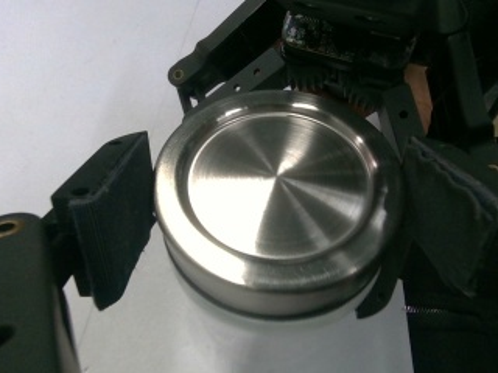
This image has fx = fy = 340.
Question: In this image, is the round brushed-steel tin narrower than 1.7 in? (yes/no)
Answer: No

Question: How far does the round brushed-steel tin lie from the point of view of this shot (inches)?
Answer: 3.9 in.

